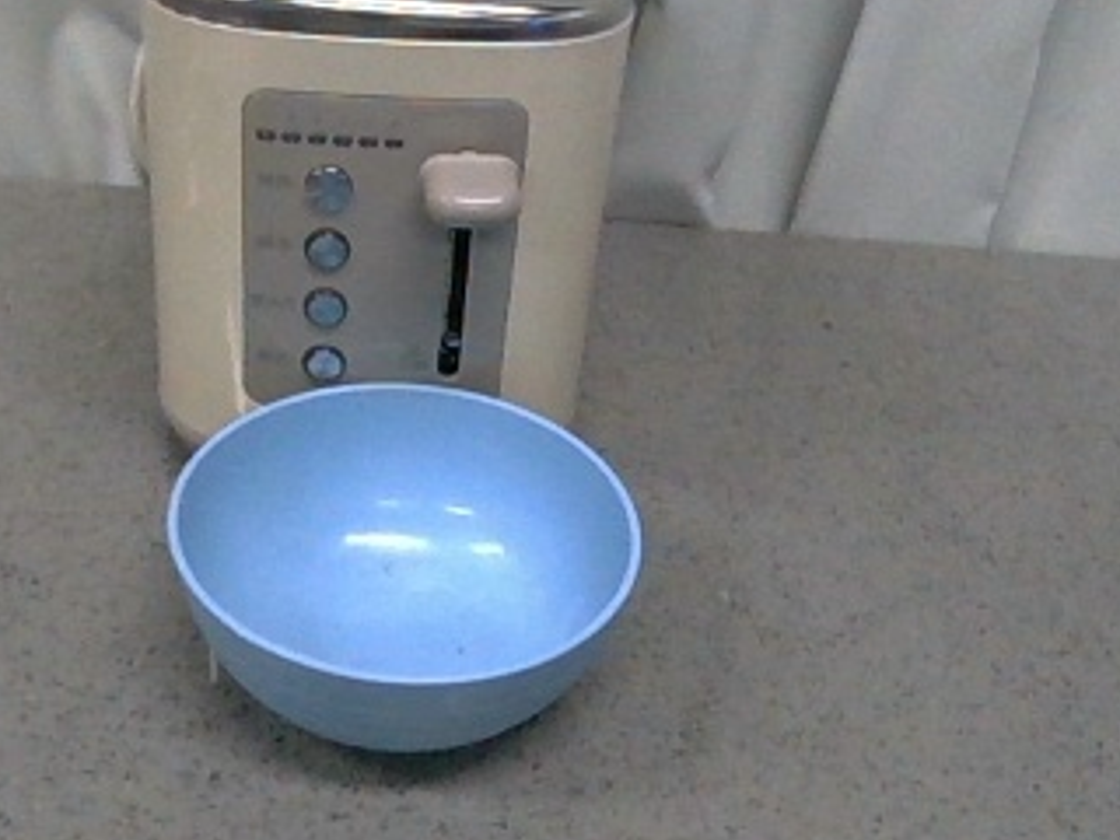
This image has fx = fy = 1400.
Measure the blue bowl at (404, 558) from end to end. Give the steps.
Real size ≈ 13.1 cm
Endpoints: (180, 568), (638, 568)
Size in pixels = 638 - 180 = 458 px
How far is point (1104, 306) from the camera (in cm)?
68.0
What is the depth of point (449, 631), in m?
0.45
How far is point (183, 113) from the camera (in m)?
0.42
